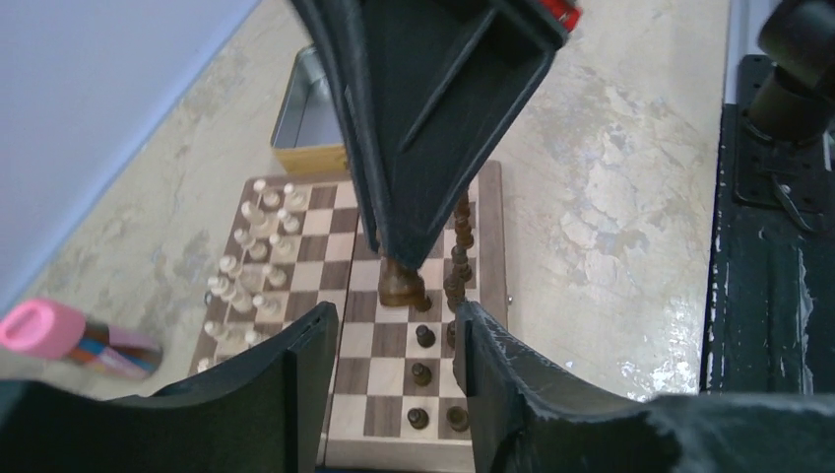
The off-center distance of the dark pawn seen at x=424, y=332 from the gripper centerline is 0.01 metres right.
The left-right offset of the board seen at x=314, y=265 with respect to the end effector is 0.10 metres left.
Measured along the approach axis, the fingertips are short of the board seen at x=314, y=265 by 0.18 metres.
